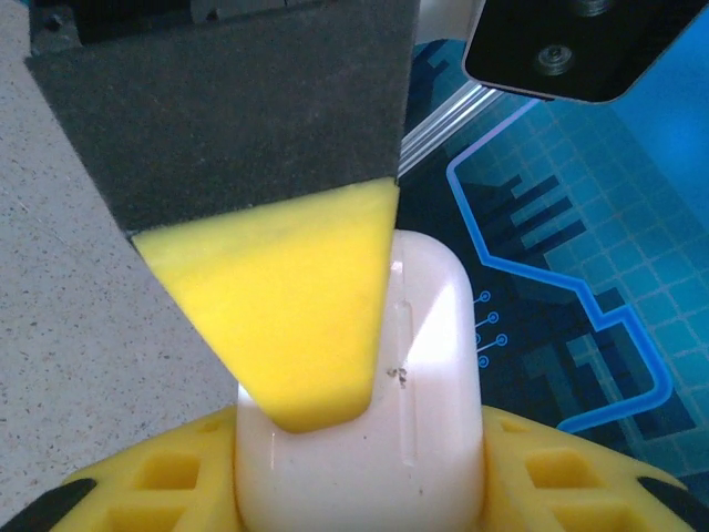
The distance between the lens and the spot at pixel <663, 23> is 3.4 in.
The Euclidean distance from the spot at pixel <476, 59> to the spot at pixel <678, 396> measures 20.8 in.
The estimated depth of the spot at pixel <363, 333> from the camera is 2.6 in.
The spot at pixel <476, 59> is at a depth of 4.0 in.
